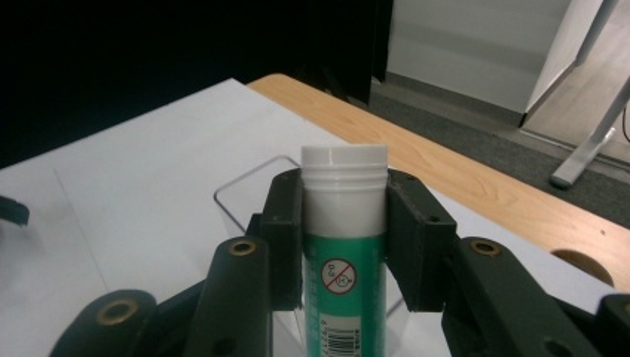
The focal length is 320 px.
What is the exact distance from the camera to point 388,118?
1.61 m

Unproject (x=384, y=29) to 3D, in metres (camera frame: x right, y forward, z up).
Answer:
(0.367, 1.673, 0.782)

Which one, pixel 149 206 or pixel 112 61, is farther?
pixel 112 61

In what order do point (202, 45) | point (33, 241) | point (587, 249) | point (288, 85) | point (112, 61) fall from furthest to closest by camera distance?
point (202, 45), point (112, 61), point (288, 85), point (33, 241), point (587, 249)

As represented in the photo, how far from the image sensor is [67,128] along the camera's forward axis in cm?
73.7

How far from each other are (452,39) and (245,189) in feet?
5.20

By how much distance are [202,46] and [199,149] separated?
24.82 inches

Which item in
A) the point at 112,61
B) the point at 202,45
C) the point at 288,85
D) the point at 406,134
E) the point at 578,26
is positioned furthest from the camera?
the point at 578,26

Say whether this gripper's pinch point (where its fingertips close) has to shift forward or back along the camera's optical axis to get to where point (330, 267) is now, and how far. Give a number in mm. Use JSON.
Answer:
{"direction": "back", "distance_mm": 22}

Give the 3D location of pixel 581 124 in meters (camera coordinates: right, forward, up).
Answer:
(1.212, 1.446, 0.249)

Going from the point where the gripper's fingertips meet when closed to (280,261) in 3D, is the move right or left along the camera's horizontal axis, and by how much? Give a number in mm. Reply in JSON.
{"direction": "left", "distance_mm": 17}

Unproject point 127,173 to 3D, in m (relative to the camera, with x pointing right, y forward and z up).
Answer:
(-0.230, 0.396, 0.007)

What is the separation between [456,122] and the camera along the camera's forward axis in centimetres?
155.6

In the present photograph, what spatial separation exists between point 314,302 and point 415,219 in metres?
0.04

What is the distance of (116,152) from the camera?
42.7cm

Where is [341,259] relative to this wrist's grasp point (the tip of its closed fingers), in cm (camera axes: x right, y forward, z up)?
(-0.1, -2.2, -1.4)

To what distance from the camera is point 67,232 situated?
1.087ft

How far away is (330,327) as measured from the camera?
0.09 m

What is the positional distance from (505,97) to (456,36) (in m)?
0.36

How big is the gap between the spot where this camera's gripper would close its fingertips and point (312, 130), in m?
0.34

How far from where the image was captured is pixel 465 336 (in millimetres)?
68

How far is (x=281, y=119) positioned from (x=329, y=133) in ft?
0.26

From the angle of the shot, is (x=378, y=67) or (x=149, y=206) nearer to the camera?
(x=149, y=206)

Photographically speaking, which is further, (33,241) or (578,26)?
(578,26)

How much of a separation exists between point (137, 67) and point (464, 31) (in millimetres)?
1344

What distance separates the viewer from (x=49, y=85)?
0.69 metres

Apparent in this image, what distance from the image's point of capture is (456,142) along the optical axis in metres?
1.44
